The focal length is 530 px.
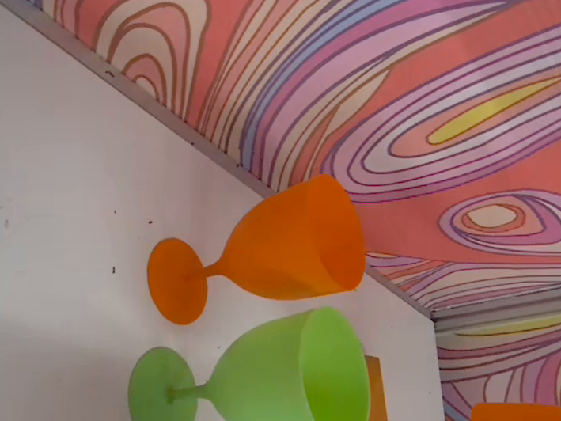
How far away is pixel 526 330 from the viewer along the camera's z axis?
0.957m

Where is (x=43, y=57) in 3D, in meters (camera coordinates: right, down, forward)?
(-0.200, -0.120, 0.426)

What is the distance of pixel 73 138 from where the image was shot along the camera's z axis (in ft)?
1.408

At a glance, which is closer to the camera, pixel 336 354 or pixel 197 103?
pixel 336 354

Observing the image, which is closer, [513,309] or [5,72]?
[5,72]

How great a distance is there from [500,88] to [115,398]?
1.509 feet

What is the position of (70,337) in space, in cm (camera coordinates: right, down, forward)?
(-15.7, 8.9, 37.5)

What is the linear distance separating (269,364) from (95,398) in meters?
0.147

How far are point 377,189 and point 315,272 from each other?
35.9 centimetres

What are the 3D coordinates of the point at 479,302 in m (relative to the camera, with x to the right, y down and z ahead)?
(0.344, 0.155, 0.992)

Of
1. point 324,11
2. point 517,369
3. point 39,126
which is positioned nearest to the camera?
point 39,126

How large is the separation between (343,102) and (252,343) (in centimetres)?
30.6

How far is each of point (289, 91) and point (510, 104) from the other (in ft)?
0.754

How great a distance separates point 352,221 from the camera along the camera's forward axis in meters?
0.434

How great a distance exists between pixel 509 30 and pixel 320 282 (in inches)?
11.68

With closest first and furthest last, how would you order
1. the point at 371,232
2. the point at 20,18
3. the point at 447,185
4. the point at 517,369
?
the point at 20,18 → the point at 447,185 → the point at 371,232 → the point at 517,369

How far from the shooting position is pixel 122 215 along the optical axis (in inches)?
17.66

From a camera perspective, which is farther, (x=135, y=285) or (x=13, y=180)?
(x=135, y=285)

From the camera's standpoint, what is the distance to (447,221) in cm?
77.2

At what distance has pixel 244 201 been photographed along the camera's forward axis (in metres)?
0.607

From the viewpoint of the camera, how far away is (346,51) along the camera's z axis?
1.716 ft

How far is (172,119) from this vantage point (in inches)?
22.04

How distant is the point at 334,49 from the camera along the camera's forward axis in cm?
52.0
